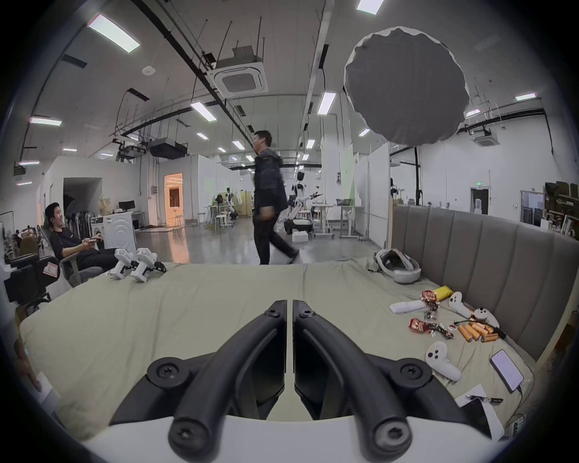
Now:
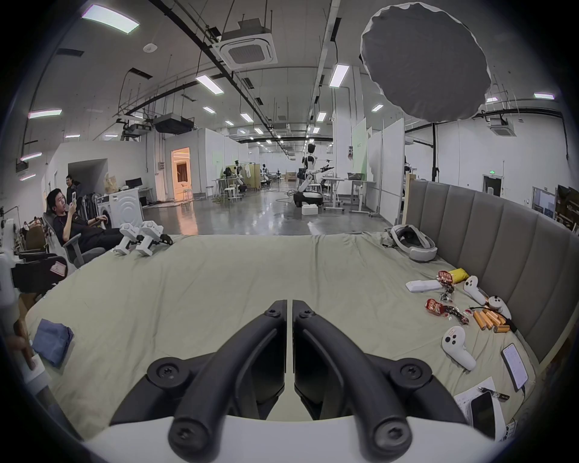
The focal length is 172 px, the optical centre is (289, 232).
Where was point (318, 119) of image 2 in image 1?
[308, 146]
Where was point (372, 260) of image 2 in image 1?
[358, 286]
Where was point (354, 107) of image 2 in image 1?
[341, 133]
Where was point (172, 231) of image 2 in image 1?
[164, 257]
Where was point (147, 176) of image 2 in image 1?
[140, 199]
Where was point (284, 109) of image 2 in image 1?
[274, 136]
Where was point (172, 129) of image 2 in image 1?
[166, 154]
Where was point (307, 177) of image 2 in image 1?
[297, 204]
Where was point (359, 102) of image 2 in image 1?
[346, 128]
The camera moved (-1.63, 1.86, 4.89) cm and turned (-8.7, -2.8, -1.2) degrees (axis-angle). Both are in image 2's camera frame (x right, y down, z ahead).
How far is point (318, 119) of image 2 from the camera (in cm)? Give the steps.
Match in image 1: (308, 146)
Lens distortion: too large to triangulate
Depth ≈ 612.6 cm
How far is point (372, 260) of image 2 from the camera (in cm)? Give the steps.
Match in image 1: (358, 286)
Lens distortion: too large to triangulate
Depth ≈ 66.3 cm
